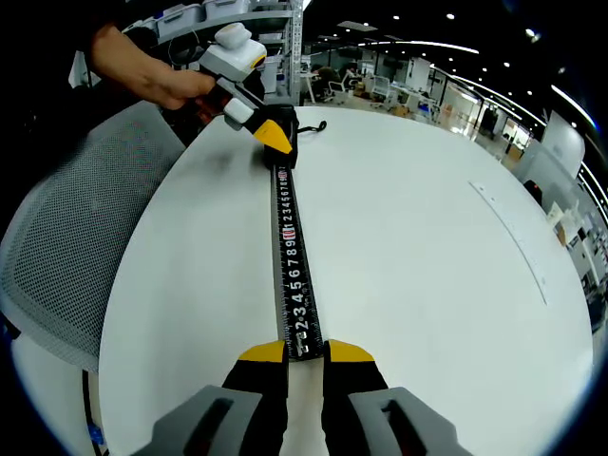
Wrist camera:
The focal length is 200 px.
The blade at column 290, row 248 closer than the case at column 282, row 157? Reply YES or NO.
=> YES.
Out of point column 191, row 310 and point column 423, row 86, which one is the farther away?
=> Point column 423, row 86.
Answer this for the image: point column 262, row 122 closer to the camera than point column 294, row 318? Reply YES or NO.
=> NO.
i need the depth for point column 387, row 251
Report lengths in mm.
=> 179 mm.
